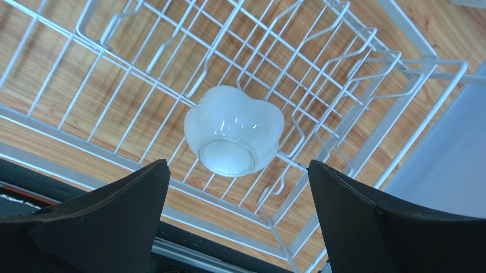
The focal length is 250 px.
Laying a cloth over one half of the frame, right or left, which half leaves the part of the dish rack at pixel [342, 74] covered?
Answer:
right
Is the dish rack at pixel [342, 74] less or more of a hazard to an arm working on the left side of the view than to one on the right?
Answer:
less
